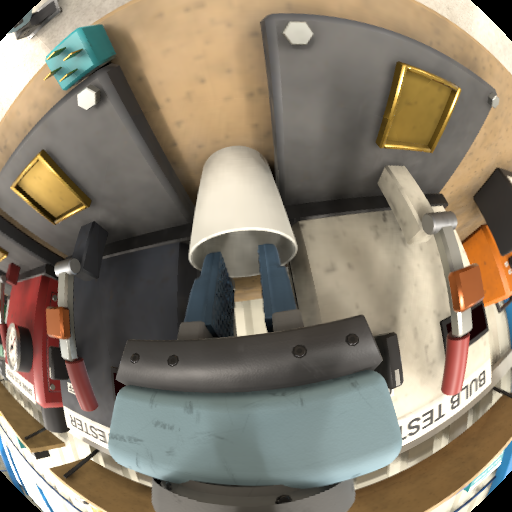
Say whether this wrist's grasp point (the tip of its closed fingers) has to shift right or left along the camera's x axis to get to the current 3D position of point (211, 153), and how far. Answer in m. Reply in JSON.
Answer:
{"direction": "left", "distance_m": 0.027}

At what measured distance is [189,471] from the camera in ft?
0.096

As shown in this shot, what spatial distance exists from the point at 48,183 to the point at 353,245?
0.249 metres

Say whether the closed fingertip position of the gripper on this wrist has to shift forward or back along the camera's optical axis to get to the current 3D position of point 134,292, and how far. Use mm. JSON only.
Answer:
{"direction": "forward", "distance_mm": 22}

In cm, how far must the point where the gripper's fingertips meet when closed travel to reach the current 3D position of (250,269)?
2.6

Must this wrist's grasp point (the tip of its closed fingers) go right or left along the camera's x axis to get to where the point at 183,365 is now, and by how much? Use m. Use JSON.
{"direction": "left", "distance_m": 0.017}

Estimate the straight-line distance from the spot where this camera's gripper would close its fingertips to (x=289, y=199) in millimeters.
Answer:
74

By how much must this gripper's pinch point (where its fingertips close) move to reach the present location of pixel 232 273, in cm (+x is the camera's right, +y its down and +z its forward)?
(-1.1, 0.4, 2.3)

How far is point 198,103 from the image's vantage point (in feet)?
0.324

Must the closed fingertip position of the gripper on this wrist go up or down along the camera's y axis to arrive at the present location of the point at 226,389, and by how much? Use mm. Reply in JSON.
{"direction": "down", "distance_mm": 30}

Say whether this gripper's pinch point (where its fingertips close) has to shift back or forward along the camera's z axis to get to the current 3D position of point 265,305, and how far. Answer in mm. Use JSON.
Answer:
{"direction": "back", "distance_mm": 48}

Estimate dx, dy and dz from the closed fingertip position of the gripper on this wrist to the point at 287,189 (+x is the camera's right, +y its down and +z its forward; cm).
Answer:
(3.2, -6.2, 2.0)

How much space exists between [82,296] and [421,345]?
319mm

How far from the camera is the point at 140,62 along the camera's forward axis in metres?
0.062

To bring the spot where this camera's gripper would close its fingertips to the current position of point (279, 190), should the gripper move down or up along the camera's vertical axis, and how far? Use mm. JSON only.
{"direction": "up", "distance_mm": 63}

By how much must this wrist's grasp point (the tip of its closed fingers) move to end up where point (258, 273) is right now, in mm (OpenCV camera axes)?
(9, 4, 23)

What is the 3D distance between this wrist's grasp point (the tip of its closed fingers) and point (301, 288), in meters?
0.047

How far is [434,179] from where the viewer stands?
0.455ft

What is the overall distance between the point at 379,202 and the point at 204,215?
6.09 inches

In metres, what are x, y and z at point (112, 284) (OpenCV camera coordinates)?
(-0.139, 0.028, 0.159)
